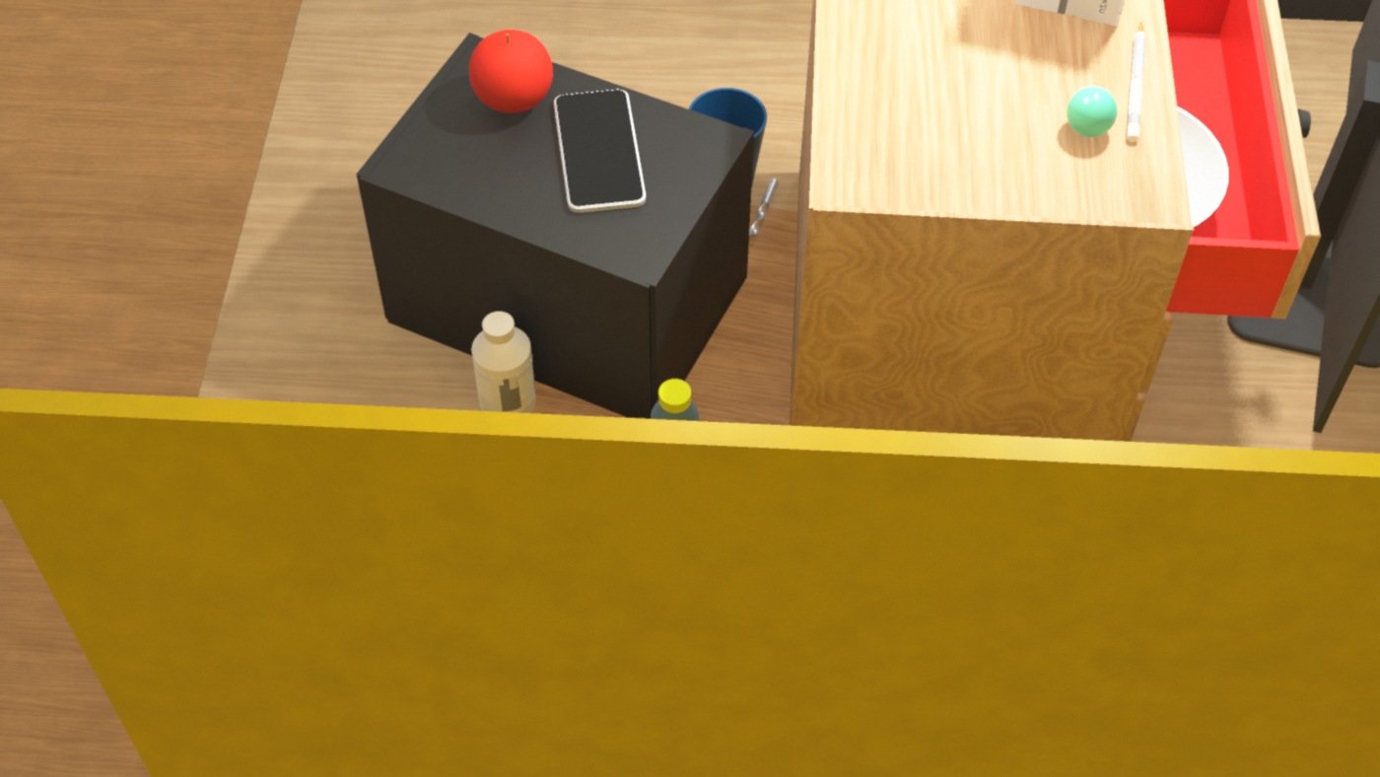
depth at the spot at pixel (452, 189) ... 1.74 m.
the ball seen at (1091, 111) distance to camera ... 1.55 m.
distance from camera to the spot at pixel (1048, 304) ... 1.61 m.
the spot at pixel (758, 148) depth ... 1.96 m.
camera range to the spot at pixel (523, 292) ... 1.76 m.
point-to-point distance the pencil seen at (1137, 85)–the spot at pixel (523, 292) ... 0.60 m.
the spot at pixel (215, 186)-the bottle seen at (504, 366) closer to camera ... The bottle seen at (504, 366).
